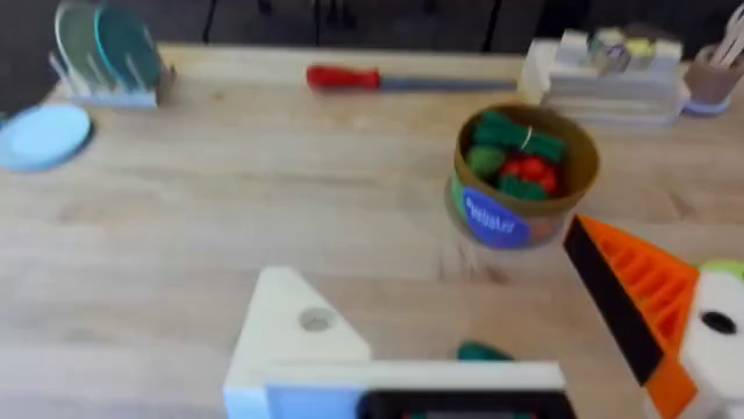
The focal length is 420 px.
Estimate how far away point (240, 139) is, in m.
0.563
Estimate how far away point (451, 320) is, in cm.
41.5
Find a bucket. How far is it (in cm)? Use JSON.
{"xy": [513, 222], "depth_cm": 40.5}
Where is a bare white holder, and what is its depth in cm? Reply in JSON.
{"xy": [105, 93], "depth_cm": 59.0}
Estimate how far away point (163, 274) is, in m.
0.446
